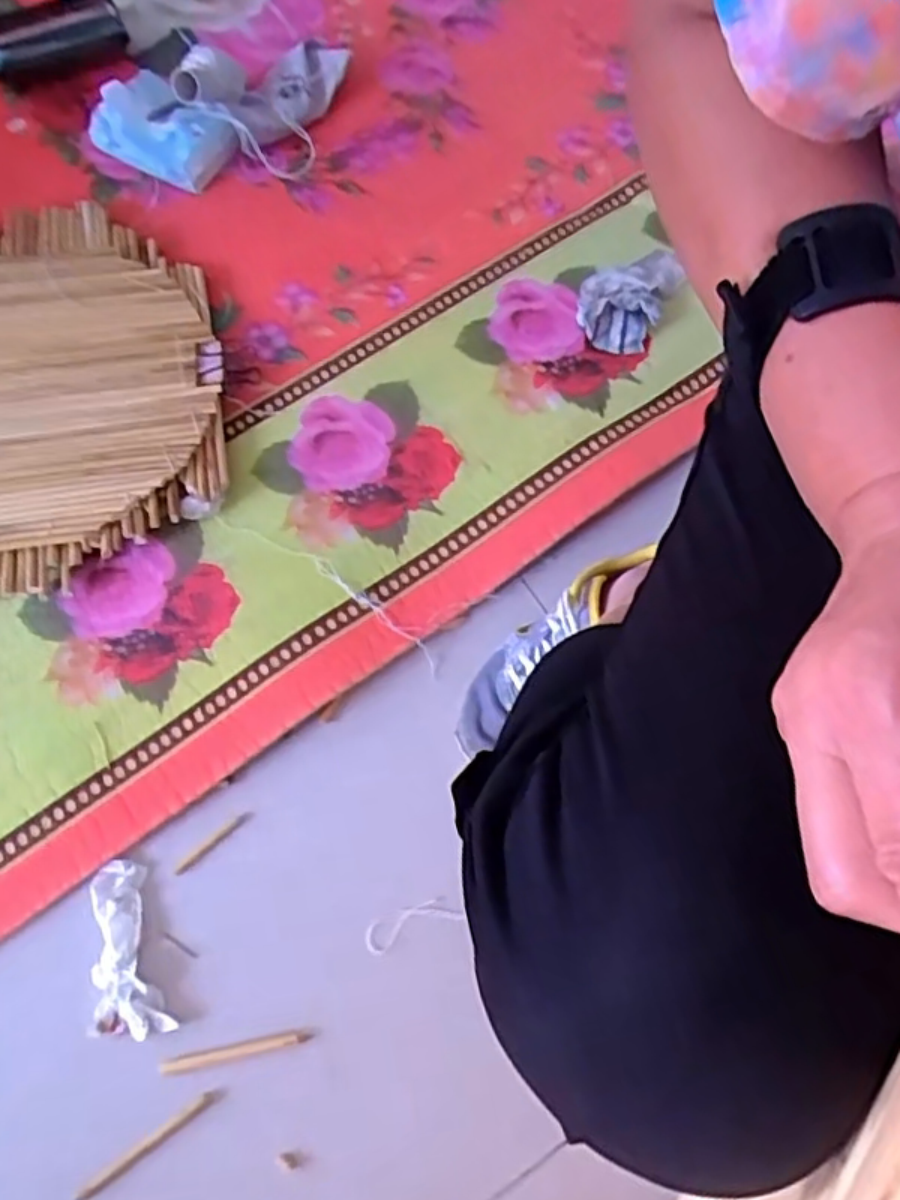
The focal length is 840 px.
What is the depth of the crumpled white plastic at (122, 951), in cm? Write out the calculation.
Endpoints: (133, 860), (135, 1041)
True span: about 12.8 cm
Apparent span = sqrt((135 - 133)^2 + (1041 - 860)^2) = 181 px
Distance from the camera = focal length * true span / apparent span = 840 * 12.8 / 181 = 59.4 cm
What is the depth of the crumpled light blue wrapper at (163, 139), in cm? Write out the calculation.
Endpoints: (99, 91), (230, 163)
True span: about 14.9 cm
Apparent span = sqrt((230 - 99)^2 + (163 - 91)^2) = 149 px
Distance from the camera = focal length * true span / apparent span = 840 * 14.9 / 149 = 84.0 cm
